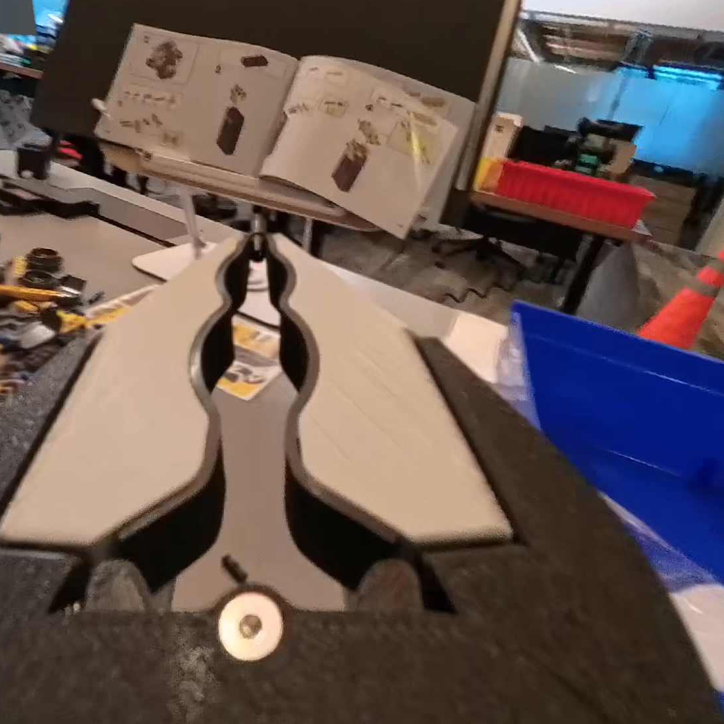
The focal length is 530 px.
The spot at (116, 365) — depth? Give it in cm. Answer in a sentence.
From the viewpoint of this photo, the spot at (116, 365) is 8.5 cm away.
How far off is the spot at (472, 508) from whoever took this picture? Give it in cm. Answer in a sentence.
The distance between the lens and the spot at (472, 508) is 7.4 cm.
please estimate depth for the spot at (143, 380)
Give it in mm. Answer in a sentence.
The spot at (143, 380) appears at a camera distance of 83 mm.
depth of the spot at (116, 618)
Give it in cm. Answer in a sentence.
From the viewpoint of this photo, the spot at (116, 618) is 5.3 cm away.
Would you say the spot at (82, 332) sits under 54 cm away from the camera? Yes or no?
Yes.
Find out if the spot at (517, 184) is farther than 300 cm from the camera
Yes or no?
No.
